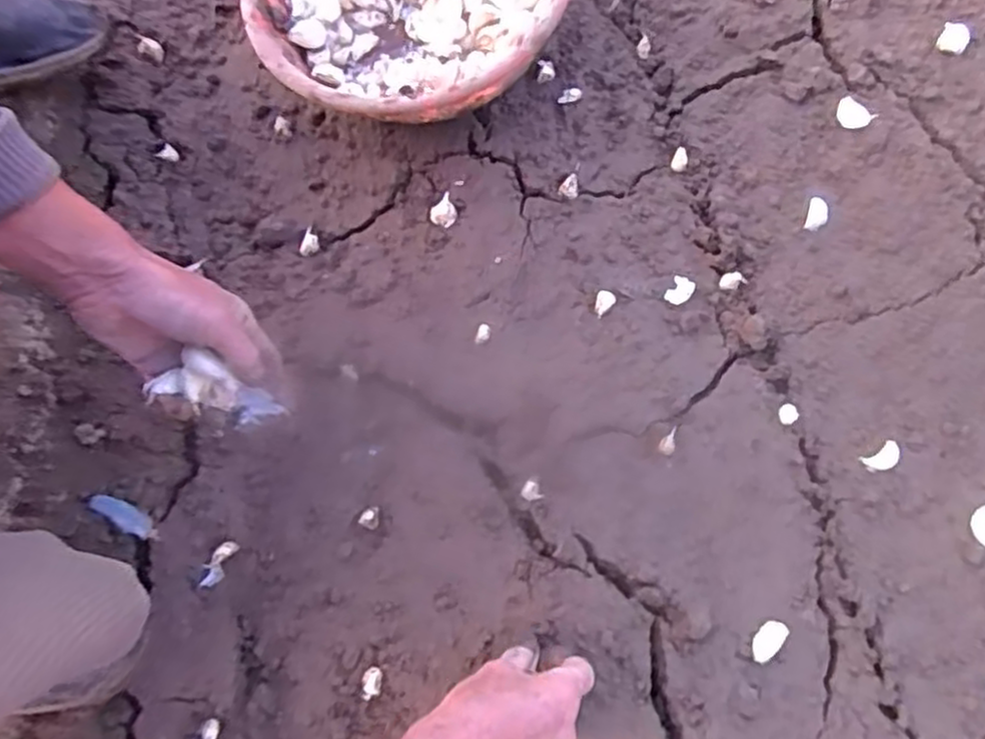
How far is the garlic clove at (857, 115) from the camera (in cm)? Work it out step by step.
Edge pixels: (839, 101), (868, 125)
True size: about 3.6 cm
Size in the image = sqrt((868 - 839)^2 + (125 - 101)^2) = 38 px
Focal length: about 730 px
Distance from the camera = focal length * true size / size in the image = 730 * 3.6 / 38 = 69.2 cm
